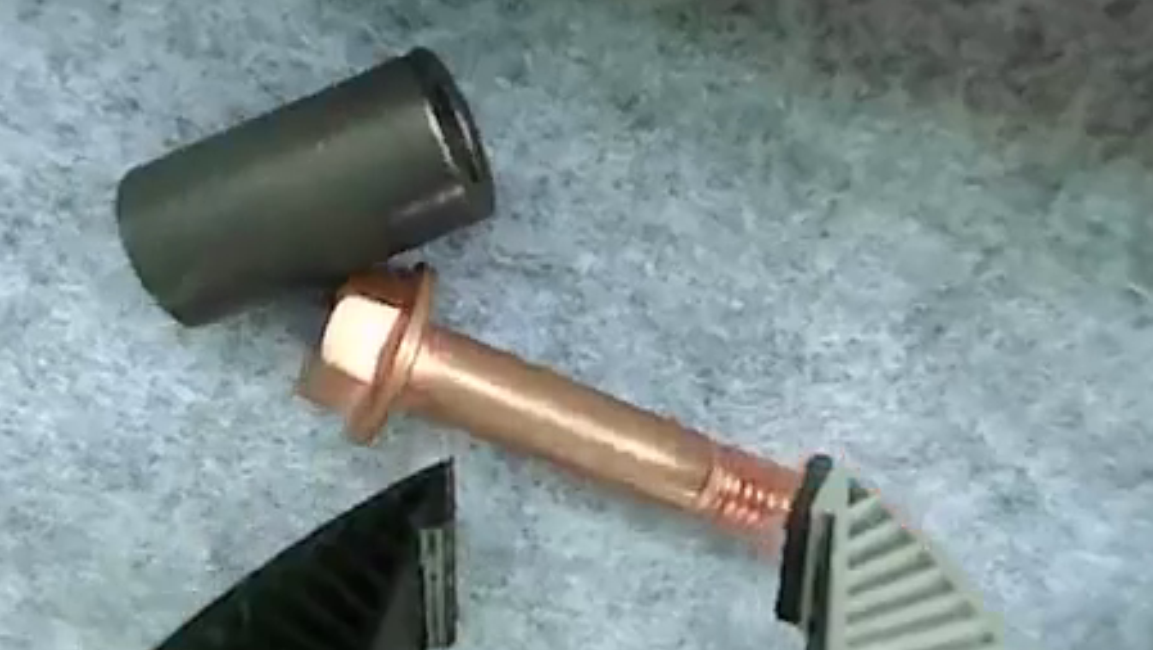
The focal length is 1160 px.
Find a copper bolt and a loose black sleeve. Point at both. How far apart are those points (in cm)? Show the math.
Copper bolt: pixel (548, 427), depth ≈ 12.7 cm
Loose black sleeve: pixel (309, 186), depth ≈ 11.3 cm
Gap across the image ≈ 3.4 cm
Depth gap = 12.7 − 11.3 = 1.4 cm
Distance = √(gap across the image² + depth gap²) = √(3.4² + 1.4²) = 3.7 cm
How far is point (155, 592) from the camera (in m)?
0.150
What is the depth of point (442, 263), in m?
0.123
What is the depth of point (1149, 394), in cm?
12.7
